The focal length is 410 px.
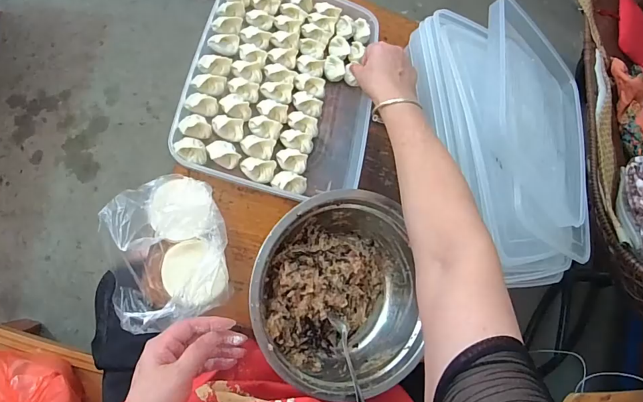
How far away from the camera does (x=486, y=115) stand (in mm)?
528

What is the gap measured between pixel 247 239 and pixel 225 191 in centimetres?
7.0

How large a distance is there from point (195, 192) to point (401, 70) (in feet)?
1.018

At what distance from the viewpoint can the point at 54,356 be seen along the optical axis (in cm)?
50.5

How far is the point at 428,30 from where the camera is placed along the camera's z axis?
0.592 metres

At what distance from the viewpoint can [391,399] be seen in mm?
521

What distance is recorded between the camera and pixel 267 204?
54.7 cm

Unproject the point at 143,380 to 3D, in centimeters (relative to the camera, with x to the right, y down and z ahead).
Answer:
(-15.2, 16.0, 31.4)

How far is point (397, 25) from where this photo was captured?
2.307ft

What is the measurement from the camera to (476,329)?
0.295m

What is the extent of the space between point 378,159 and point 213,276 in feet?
1.035

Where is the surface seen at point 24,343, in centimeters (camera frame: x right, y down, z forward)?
(-47.2, 23.3, 51.3)

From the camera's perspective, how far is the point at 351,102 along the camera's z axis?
62.5 cm

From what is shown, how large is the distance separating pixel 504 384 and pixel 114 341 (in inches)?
19.16

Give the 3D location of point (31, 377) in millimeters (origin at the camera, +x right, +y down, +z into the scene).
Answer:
(-405, 256, 442)

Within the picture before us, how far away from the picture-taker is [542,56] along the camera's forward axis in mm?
712

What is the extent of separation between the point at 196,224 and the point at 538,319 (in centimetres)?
156.8
